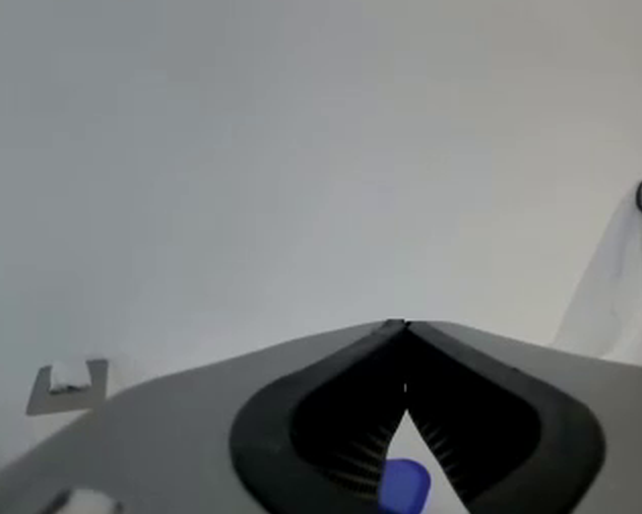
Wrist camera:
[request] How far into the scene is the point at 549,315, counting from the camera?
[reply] 595 mm
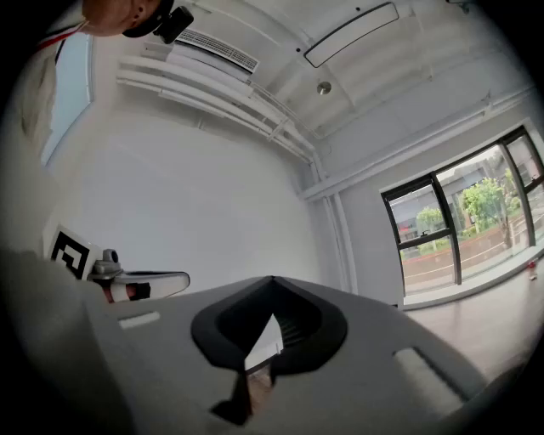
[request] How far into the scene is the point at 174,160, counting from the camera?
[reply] 945 mm
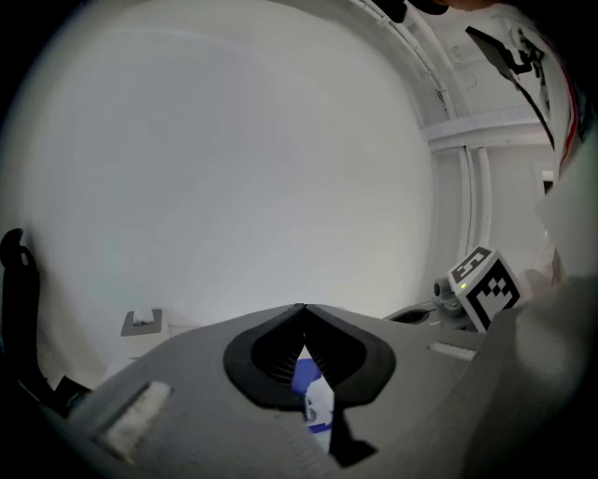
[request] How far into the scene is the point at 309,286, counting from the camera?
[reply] 502 mm
